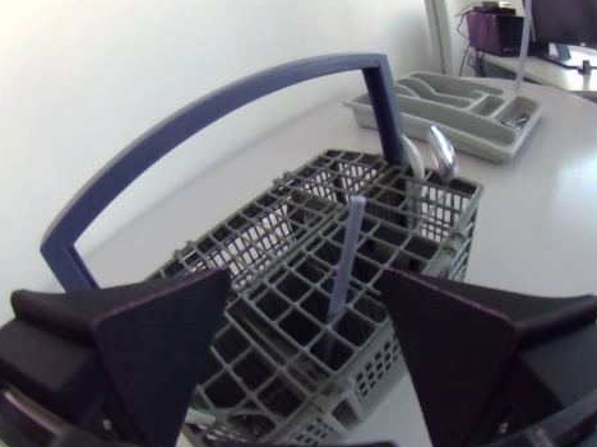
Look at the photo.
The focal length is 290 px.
Prompt: how far between the spot at pixel (285, 134) and the spot at pixel (171, 18)
(A) 15.9 cm
(B) 24.4 cm
(C) 10.3 cm
(D) 37.6 cm
Response: D

Prompt: closest to cam between the spot at pixel (114, 383) and the spot at pixel (552, 240)?
(A) the spot at pixel (552, 240)
(B) the spot at pixel (114, 383)
Response: B

Prompt: Please tell me the depth of the spot at pixel (334, 66) as seen from the camera.
(A) 4.3 cm
(B) 13.3 cm
(C) 7.5 cm
Response: B

Prompt: Work out how much farther the spot at pixel (285, 134) lies from the camera than the spot at pixel (212, 298) does.
(A) 282.3 cm
(B) 56.3 cm
(C) 164.9 cm
(D) 96.3 cm
Response: B

Prompt: the depth at the spot at pixel (133, 139)?
(A) 92.9 cm
(B) 176.2 cm
(C) 25.9 cm
(D) 49.0 cm
Response: D

Prompt: What's the distance from my viewpoint to the spot at pixel (171, 18)?
(A) 43.8 cm
(B) 22.3 cm
(C) 11.4 cm
(D) 5.8 cm
Response: A

